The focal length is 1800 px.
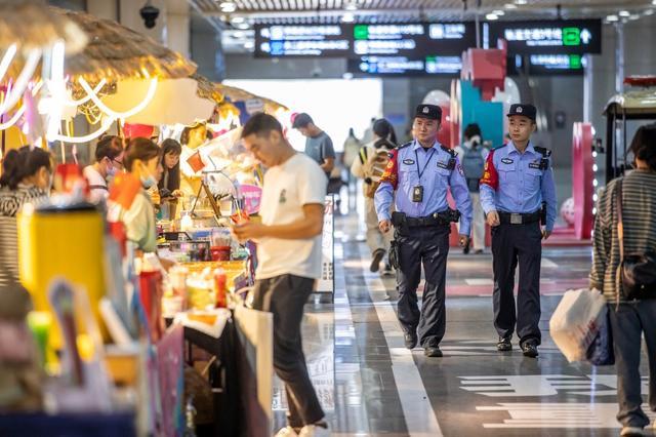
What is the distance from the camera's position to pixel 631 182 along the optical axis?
384 inches

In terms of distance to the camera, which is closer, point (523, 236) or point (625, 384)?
point (625, 384)

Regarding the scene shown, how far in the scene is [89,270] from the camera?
6.03 m

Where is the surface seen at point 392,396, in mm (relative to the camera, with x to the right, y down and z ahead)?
(419, 1164, 11796)

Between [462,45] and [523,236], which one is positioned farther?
[462,45]

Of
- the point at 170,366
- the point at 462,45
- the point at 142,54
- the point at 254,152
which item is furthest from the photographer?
the point at 462,45

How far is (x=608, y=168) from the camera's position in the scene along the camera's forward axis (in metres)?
24.6

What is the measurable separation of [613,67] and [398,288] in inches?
1459

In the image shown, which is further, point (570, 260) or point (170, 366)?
point (570, 260)

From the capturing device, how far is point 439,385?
487 inches

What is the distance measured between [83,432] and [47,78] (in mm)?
4637

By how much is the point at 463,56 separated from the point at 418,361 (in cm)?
1628

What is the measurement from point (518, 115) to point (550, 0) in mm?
19298

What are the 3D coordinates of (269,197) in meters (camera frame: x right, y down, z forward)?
(-0.31, -0.11, 9.37)

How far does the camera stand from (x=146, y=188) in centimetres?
1331

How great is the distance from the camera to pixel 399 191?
45.8 feet

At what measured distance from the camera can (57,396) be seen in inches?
221

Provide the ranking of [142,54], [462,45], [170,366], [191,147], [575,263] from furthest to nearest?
[462,45], [575,263], [191,147], [142,54], [170,366]

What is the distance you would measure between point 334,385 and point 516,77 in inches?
1824

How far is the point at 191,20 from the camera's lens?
4026 centimetres

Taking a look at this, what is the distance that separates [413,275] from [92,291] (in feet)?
26.5

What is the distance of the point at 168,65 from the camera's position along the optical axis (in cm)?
1126

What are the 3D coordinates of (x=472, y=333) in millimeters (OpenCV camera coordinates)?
(1259, 1008, 15751)
